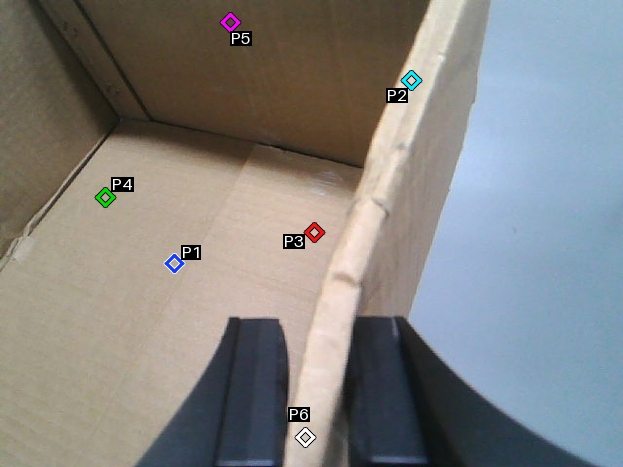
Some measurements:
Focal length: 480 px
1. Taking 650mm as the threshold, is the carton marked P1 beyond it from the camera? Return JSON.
{"result": false}
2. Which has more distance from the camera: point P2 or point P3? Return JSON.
{"result": "point P3"}
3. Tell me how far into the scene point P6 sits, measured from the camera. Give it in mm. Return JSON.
{"result_mm": 84}
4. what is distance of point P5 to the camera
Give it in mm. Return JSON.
{"result_mm": 279}
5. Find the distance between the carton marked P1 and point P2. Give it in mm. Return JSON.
{"result_mm": 248}
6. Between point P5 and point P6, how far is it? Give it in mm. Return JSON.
{"result_mm": 251}
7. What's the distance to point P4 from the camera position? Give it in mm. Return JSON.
{"result_mm": 371}
